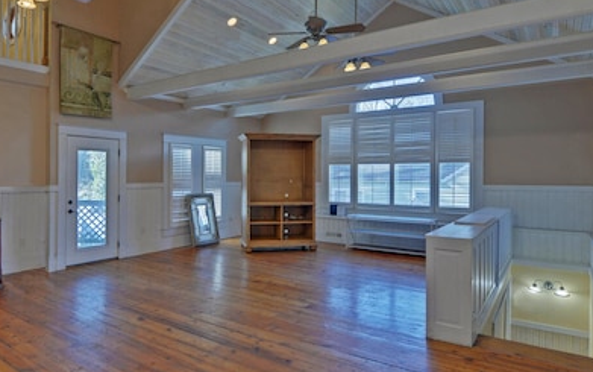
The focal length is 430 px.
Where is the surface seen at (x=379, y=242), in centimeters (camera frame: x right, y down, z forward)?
(153, 104, 857)

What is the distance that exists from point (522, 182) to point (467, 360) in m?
4.94

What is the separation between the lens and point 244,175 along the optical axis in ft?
26.2

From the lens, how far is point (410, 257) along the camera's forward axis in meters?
7.87

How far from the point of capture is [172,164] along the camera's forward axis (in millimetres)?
7877

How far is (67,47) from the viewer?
5.84 m

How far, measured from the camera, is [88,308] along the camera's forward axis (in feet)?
14.3

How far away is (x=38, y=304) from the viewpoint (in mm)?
4439

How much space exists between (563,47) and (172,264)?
19.0 feet

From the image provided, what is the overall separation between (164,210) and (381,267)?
3920mm

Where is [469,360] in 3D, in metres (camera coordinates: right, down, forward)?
(1.30, 1.33, 3.64)

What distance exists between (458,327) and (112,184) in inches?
211

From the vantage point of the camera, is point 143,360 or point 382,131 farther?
point 382,131

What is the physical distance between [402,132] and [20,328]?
23.3ft

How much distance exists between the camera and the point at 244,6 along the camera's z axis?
6.55 m

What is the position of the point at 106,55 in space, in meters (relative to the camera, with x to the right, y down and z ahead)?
(-3.08, -2.12, 6.41)

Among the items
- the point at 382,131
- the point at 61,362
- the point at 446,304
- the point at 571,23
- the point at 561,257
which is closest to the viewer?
the point at 61,362

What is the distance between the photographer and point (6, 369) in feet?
9.78

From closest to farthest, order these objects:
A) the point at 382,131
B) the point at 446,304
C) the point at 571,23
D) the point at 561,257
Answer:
the point at 446,304 < the point at 571,23 < the point at 561,257 < the point at 382,131

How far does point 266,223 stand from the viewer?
812cm

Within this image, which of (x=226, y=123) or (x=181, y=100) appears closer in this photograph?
(x=181, y=100)

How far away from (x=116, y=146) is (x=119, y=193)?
79 cm
